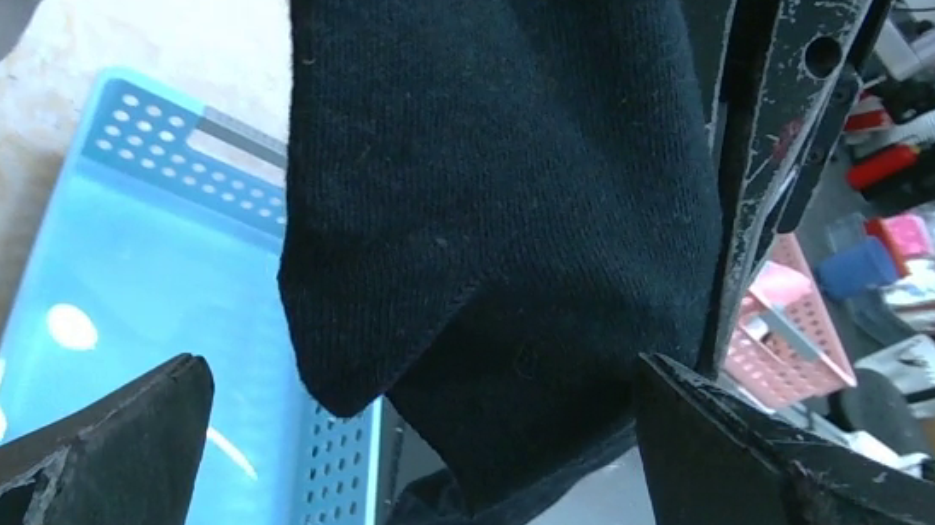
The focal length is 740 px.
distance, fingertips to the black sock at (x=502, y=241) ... 3 cm
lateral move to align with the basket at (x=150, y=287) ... left by 17 cm
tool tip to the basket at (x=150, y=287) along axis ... 22 cm
